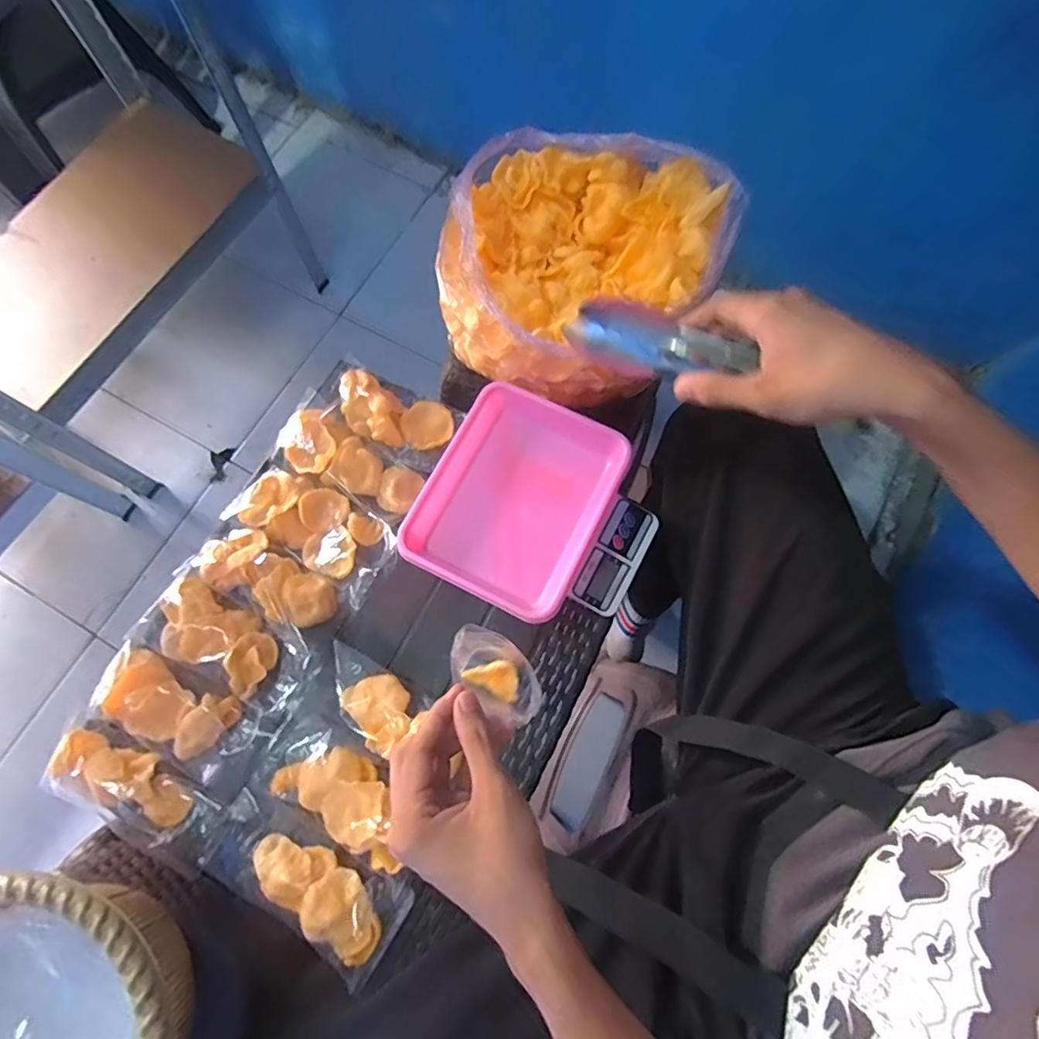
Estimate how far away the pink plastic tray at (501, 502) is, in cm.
59.8
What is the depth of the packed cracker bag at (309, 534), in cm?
62.9
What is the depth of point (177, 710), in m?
0.556
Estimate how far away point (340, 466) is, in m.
0.633
